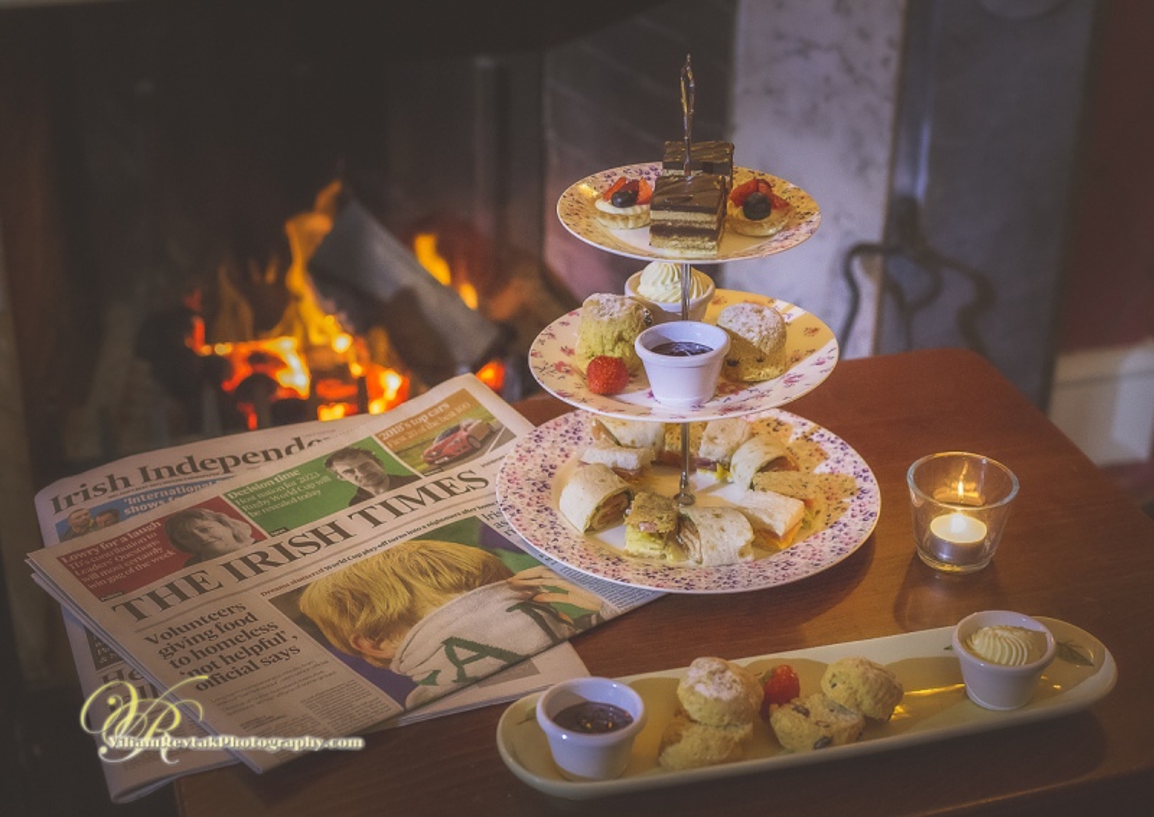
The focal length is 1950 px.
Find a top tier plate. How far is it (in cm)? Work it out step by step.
Location: (638, 237)
Edges: (557, 214), (817, 225)
Apparent span = √((817 - 557)² + (225 - 214)²) = 260 px
Actual span ≈ 17.9 cm
Distance from the camera = focal length · actual span / apparent span = 1950 · 17.9 / 260 = 134.2 cm
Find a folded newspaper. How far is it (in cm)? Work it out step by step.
Location: (306, 583)
Edges: (68, 622), (648, 592)
Apparent span = √((648 - 68)² + (622 - 592)²) = 581 px
Actual span ≈ 40.2 cm
Distance from the camera = focal length · actual span / apparent span = 1950 · 40.2 / 581 = 134.9 cm
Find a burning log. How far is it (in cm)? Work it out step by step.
Location: (398, 298)
Edges: (326, 236), (478, 367)
Apparent span = √((478 - 326)² + (367 - 236)²) = 201 px
Actual span ≈ 23.1 cm
Distance from the camera = focal length · actual span / apparent span = 1950 · 23.1 / 201 = 224.1 cm
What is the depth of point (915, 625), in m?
1.315
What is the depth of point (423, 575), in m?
1.362
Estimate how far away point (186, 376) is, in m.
2.182
